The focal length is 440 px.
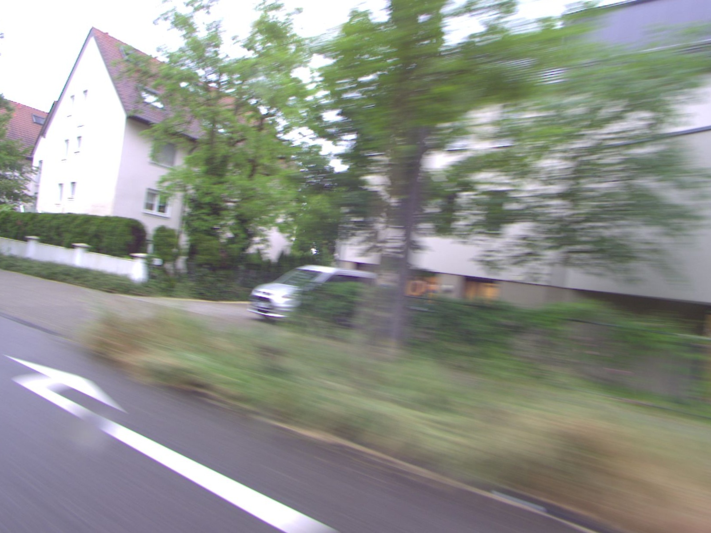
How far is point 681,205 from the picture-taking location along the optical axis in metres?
9.73

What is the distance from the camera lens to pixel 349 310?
10172mm

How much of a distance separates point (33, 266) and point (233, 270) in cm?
739

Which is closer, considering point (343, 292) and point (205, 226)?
point (343, 292)

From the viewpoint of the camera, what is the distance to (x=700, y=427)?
642 centimetres

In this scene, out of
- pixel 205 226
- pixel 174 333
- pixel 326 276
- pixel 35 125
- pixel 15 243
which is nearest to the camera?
pixel 174 333

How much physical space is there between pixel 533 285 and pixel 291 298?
760cm

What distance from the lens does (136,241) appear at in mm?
16352

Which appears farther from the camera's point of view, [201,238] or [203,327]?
[201,238]

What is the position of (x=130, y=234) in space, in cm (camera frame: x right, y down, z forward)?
(-819, -111, 1588)

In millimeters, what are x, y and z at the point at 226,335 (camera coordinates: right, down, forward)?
(-2354, 1206, 7924)

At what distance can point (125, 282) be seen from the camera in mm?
14537

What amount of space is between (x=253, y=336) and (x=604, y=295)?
34.6ft

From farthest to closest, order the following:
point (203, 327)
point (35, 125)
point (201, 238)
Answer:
point (35, 125), point (201, 238), point (203, 327)

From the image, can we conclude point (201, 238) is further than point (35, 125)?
No

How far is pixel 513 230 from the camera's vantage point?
47.1 feet

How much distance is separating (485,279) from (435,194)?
5.40 m

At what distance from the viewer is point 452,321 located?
28.9 ft

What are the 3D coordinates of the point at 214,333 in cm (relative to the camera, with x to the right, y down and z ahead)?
(-251, 116, 775)

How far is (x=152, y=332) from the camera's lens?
630 centimetres

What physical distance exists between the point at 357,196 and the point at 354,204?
1.18ft

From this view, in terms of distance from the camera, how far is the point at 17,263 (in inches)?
678

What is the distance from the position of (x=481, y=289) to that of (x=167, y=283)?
11.0 meters
